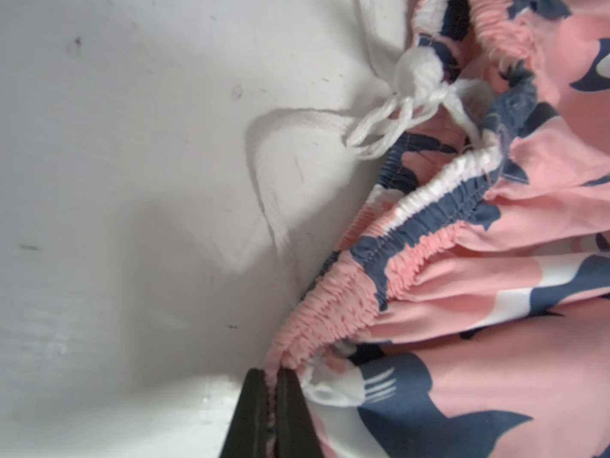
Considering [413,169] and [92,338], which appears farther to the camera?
[413,169]

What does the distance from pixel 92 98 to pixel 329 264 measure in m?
0.086

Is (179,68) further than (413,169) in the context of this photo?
No

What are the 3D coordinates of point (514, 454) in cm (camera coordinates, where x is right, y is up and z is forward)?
(8.5, -8.6, 13.0)

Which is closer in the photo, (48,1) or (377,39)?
(48,1)

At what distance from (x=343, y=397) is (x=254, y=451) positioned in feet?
0.166

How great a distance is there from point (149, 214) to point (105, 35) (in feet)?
0.151

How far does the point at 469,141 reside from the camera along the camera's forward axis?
10.8 centimetres

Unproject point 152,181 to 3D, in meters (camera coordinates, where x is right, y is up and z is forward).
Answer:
(-0.045, 0.013, 0.081)

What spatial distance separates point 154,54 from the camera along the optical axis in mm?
76

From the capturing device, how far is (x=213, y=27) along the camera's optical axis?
8.1 centimetres

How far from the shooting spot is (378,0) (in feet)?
0.327

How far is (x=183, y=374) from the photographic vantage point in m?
0.095

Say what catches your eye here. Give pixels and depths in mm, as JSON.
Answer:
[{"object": "white drawstring", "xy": [396, 122], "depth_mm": 105}]

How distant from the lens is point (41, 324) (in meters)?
0.075

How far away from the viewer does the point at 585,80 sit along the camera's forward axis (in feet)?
0.437

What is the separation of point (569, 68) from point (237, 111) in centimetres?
14.2

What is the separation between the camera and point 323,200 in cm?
10.5
